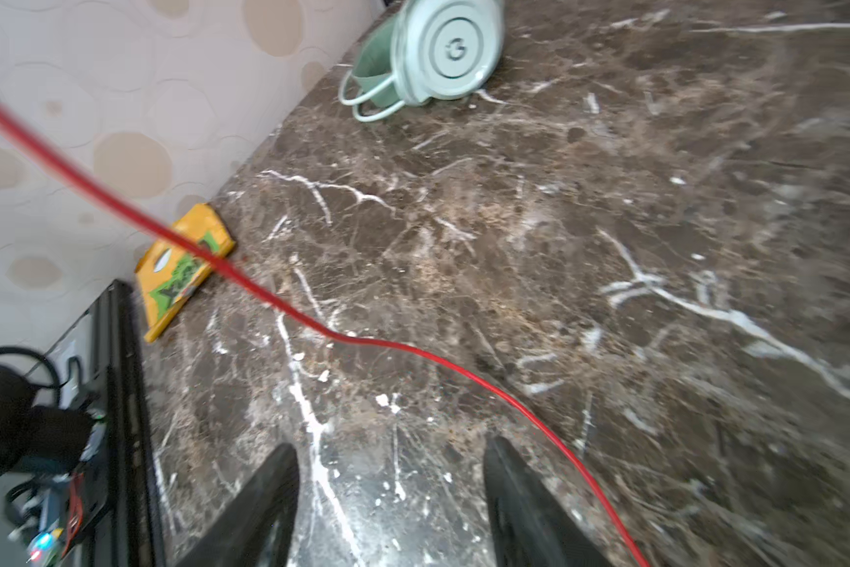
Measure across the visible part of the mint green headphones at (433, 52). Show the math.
Physical span ≈ 11.7 cm
Endpoints: (394, 16), (474, 90)
Span in pixels = √((474 − 394)² + (90 − 16)²) = 109 px
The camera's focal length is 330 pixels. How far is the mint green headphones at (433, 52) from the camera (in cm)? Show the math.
Distance = focal length × physical span ÷ span in pixels = 330 × 11.7 ÷ 109 = 35.4 cm
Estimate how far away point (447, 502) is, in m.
0.201
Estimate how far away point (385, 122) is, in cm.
43.3
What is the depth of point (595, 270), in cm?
22.4
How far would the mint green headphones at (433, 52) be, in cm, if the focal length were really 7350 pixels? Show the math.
Distance = focal length × physical span ÷ span in pixels = 7350 × 11.7 ÷ 109 = 788.9 cm
